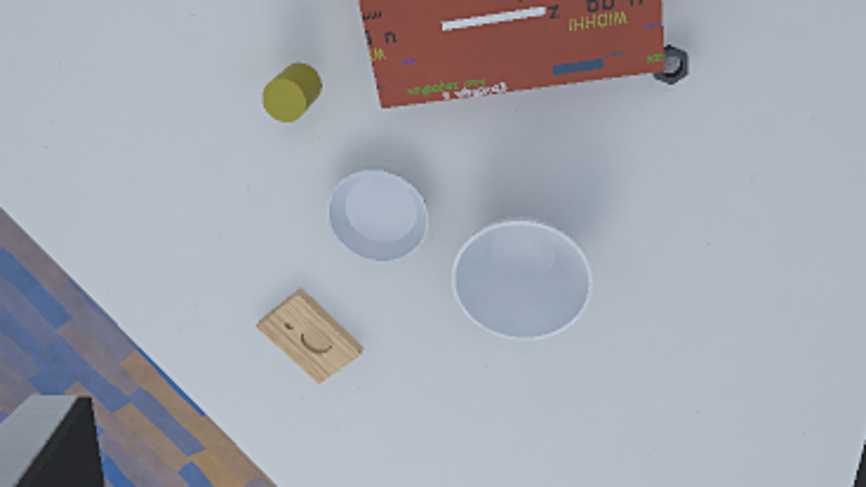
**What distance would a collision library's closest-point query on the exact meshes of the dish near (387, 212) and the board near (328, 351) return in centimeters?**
6.2cm.

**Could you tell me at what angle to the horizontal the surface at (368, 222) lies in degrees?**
1 deg.

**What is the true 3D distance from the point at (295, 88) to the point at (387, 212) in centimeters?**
11.5cm.

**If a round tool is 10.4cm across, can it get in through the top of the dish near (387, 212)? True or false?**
False.

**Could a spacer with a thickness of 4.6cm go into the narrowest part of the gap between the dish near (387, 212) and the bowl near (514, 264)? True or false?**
False.

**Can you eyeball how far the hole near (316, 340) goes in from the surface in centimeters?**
0.5cm.

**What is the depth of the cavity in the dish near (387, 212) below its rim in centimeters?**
1.2cm.

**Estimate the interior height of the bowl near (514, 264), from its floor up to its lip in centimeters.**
3.8cm.

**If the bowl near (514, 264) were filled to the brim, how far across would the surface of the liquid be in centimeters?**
8.5cm.

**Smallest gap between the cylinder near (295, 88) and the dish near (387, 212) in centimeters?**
5.3cm.

